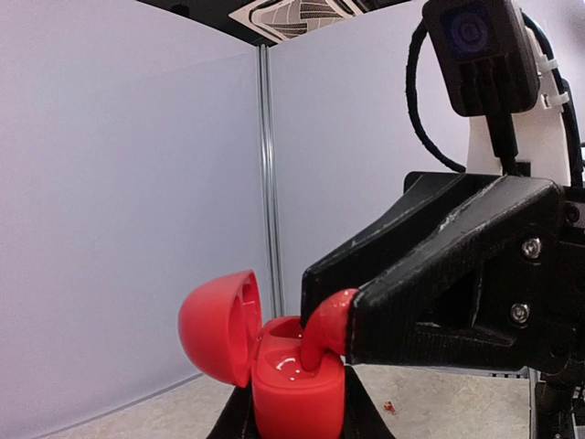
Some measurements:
### does the camera sit more than 110 centimetres from the white vent @ x=292, y=16
Format: JSON
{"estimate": true}

### Depth of the spot at x=330, y=106 minus depth of the spot at x=416, y=415 (cm)? Format: JSON
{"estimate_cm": 36.6}

### How far from the spot at x=416, y=415 is the white vent @ x=292, y=16 (cm)? Format: JSON
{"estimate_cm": 289.0}

### Looking at this photo, what's the depth of the spot at x=318, y=20 (cm)? Format: JSON
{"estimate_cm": 242.2}

### what's the real distance the spot at x=485, y=217 to the spot at x=387, y=97
(in cm) Format: JSON
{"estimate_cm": 77.2}

### From the camera's point of view, which is nearer: the spot at x=387, y=97 or the spot at x=431, y=257? Format: JSON
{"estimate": "spot at x=431, y=257"}

### Please report the distance between the lens and the spot at x=485, y=217. (in cm) Format: JSON
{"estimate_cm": 7.4}

### From this vantage point, how far off is the spot at x=505, y=347 (cm)? Format: JSON
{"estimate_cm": 8.1}

